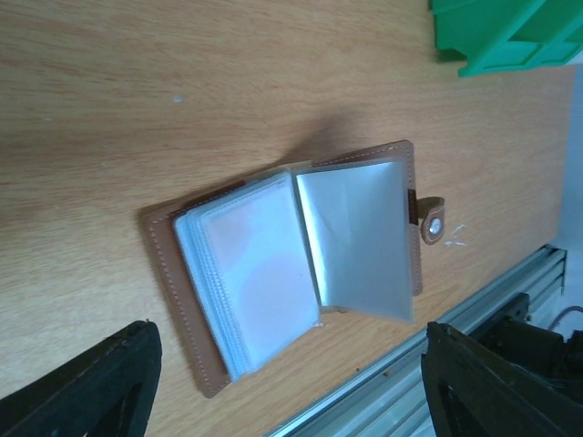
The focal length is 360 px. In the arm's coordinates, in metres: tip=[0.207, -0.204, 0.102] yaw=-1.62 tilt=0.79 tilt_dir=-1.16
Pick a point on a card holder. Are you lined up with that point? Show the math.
Card holder: pixel (211, 373)
Going straight down, the gripper lands at: (160, 270)
Error right in the picture ≈ 0.024 m
Error up in the picture ≈ -0.059 m
Picture right, in the arm's axes = (cos(yaw), sin(yaw)) = (cos(-1.62), sin(-1.62)) = (-0.049, -0.999)
Picture up, in the arm's axes = (-sin(yaw), cos(yaw)) = (0.999, -0.049)
Move = error right · picture right + error up · picture up = 0.024 · (-0.049, -0.999) + (-0.059) · (0.999, -0.049) = (-0.060, -0.021) m
Target = tip + move = (0.207, -0.204) + (-0.060, -0.021) = (0.147, -0.225) m
Distance to move = √((-0.060)² + (-0.021)²) = 0.064 m
Lined up (within 0.02 m)? 0.064 ≥ 0.02, so no
